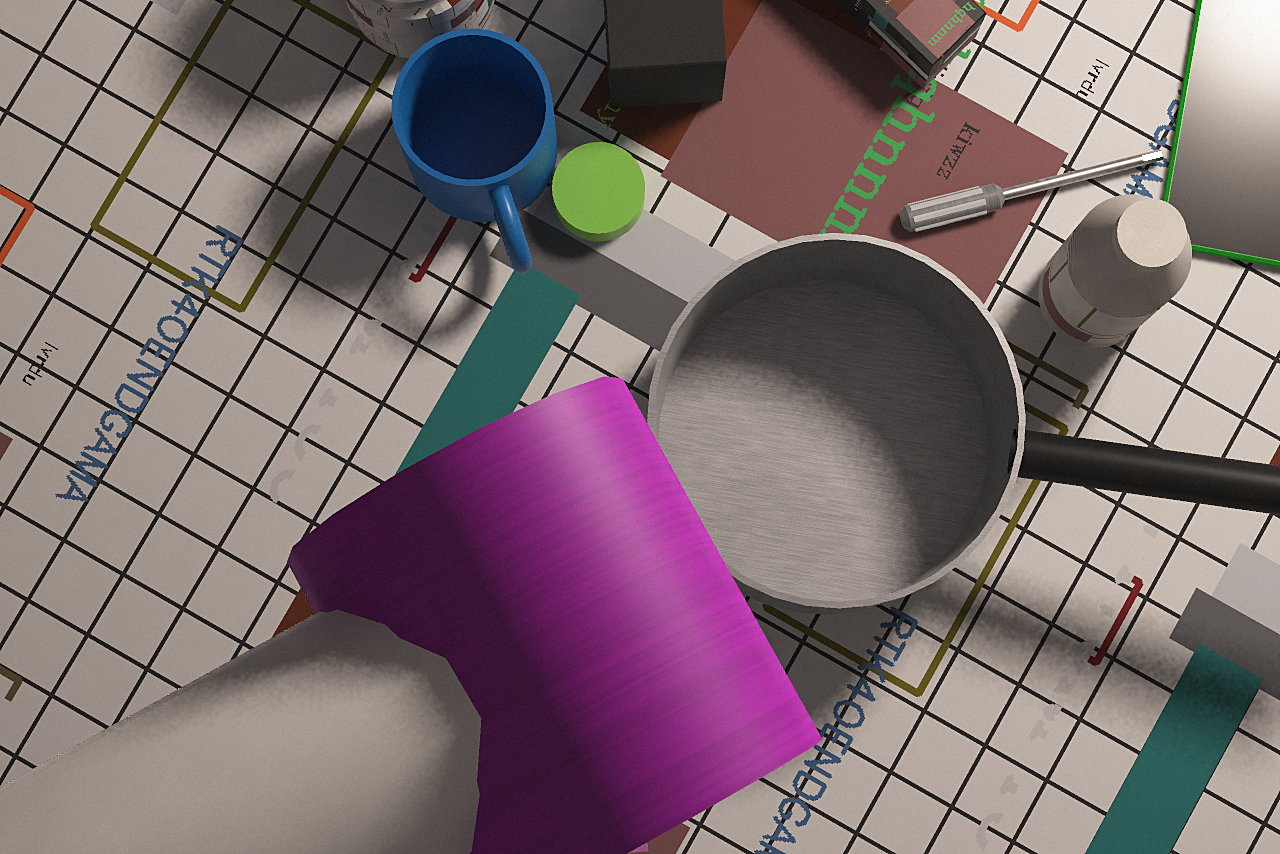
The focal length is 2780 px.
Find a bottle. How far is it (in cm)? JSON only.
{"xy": [1115, 270], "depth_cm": 122.1}
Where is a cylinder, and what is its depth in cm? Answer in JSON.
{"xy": [598, 191], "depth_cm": 133.6}
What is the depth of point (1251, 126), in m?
1.353
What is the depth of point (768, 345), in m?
1.344
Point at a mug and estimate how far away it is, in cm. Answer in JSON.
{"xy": [478, 130], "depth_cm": 135.7}
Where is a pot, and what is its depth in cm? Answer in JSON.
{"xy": [871, 425], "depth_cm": 133.9}
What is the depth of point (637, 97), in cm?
134.4
